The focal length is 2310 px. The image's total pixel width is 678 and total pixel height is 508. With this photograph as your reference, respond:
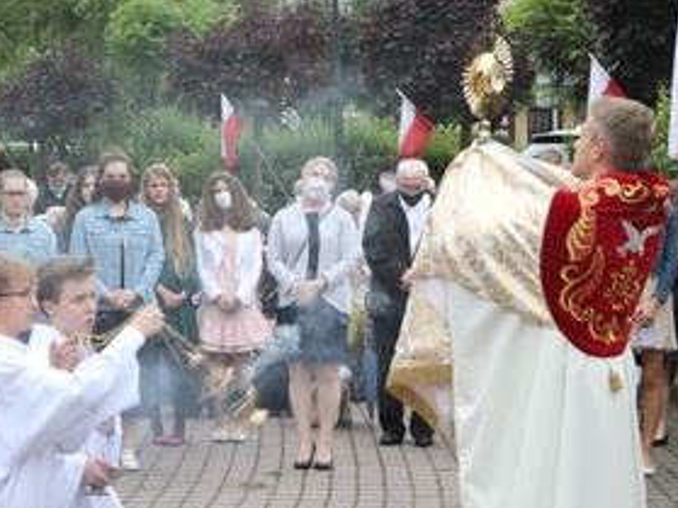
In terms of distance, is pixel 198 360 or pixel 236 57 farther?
pixel 236 57

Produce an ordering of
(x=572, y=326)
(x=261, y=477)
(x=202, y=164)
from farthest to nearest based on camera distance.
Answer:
(x=202, y=164) > (x=261, y=477) > (x=572, y=326)

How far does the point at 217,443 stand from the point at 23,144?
145 ft

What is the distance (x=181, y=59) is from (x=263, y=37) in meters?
1.96

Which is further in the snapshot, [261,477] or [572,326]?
[261,477]

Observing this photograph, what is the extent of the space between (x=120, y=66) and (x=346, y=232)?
131 ft

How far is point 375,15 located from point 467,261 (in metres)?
34.1

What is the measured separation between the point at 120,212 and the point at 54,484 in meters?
6.75

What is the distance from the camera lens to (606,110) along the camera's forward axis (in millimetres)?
7470

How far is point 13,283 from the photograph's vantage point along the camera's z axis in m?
8.49

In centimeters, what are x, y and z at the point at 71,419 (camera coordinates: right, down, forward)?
(-96, 59, 823)

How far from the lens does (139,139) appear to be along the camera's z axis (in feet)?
163

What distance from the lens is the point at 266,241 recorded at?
663 inches

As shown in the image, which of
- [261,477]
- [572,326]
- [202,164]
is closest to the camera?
[572,326]

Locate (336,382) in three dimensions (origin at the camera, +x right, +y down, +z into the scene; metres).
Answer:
(-0.02, 0.82, 14.67)

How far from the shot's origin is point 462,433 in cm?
747

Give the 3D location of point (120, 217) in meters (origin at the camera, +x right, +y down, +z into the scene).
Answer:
(-1.43, -0.24, 15.09)

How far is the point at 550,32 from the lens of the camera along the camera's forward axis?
40.7 metres

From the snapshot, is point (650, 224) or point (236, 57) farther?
point (236, 57)

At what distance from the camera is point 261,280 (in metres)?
16.3

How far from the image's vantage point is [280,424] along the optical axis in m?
16.9

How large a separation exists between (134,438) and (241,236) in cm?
167

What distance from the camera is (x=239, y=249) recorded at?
51.0 feet
